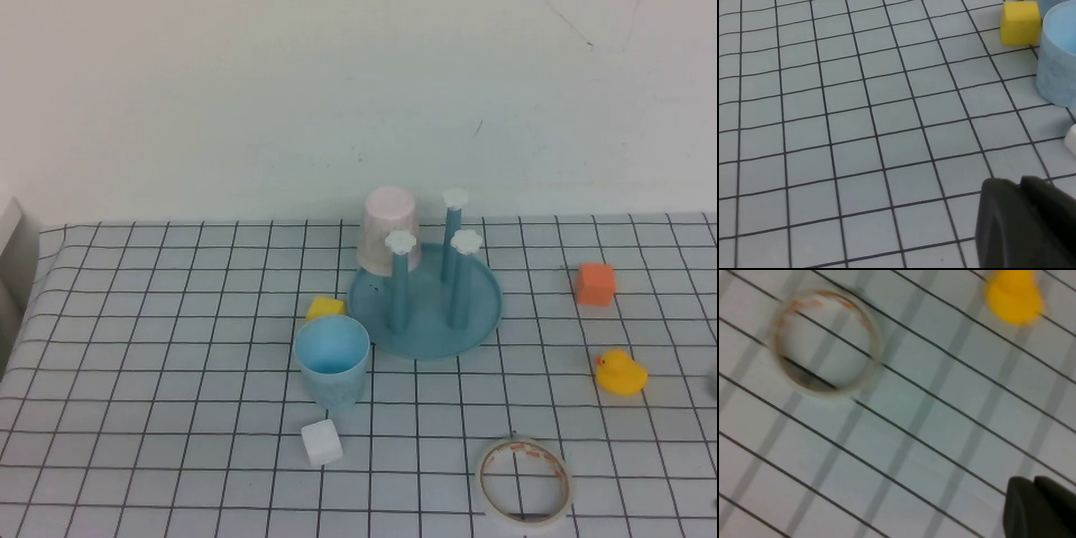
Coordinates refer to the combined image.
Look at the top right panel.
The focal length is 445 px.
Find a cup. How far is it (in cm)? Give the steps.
Pixel: (1058, 63)
Opposite edges: (1056, 4), (1056, 105)
Span in pixels = 105 − 4 = 101 px
True span ≈ 10.7 cm
Depth = focal length × true span ÷ span in pixels = 445 × 10.7 ÷ 101 = 47.1 cm
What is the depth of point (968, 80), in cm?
52.7
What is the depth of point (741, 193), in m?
0.463
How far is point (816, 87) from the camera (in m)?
0.549
